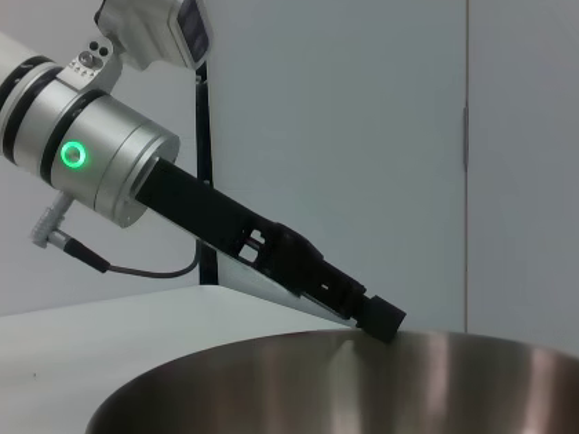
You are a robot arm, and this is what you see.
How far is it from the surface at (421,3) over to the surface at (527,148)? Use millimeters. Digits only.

153

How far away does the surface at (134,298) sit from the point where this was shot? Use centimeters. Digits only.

92.2

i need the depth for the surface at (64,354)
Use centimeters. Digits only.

71.3

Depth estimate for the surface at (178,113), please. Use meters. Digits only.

0.950

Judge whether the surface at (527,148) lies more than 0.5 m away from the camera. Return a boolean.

True

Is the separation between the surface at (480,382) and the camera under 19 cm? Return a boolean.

False

